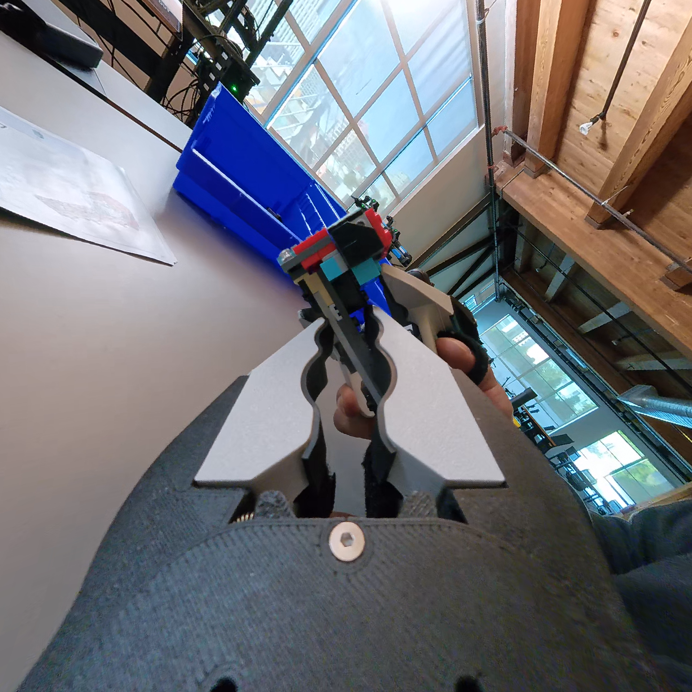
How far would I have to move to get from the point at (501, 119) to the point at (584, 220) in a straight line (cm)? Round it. 182 cm
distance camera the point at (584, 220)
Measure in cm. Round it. 412 cm
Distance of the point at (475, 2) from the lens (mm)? 2433 mm
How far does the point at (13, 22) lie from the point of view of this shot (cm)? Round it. 29 cm
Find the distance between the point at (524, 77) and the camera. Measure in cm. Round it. 337 cm
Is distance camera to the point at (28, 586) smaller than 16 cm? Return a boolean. True
